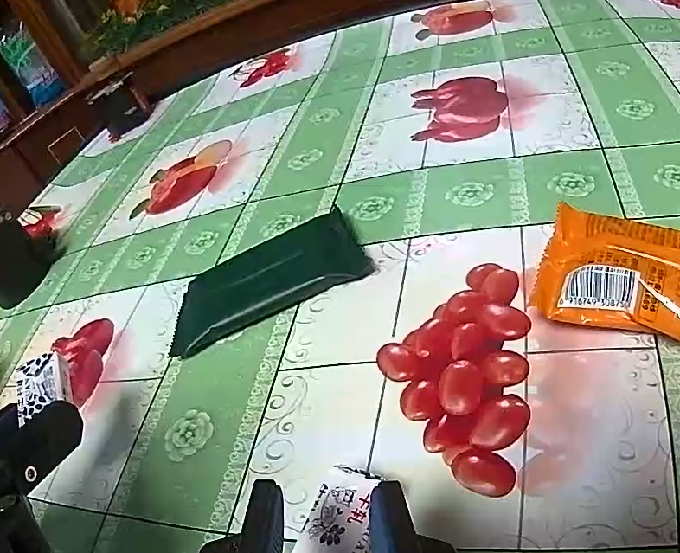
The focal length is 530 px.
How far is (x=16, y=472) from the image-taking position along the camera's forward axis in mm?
130

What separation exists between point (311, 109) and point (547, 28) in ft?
0.674

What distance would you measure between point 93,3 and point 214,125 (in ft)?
3.717

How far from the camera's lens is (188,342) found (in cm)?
23.4

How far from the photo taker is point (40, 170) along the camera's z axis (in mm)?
1361

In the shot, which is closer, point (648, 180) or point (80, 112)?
point (648, 180)

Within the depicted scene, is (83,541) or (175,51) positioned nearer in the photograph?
(83,541)

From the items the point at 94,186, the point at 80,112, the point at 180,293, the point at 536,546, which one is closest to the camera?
the point at 536,546

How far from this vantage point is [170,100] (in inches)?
23.21

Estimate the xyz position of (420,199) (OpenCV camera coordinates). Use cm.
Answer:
(3.9, -3.8, 25.8)

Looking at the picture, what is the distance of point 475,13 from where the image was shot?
0.441 m

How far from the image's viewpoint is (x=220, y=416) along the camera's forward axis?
20.2cm

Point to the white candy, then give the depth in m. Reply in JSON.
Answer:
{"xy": [338, 525], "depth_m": 0.143}

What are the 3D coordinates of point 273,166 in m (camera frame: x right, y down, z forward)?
(-0.043, -0.073, 0.344)

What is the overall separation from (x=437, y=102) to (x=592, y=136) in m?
0.112

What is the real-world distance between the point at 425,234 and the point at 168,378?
5.24 inches

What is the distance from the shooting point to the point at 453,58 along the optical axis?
0.382m

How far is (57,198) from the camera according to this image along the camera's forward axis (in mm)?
502
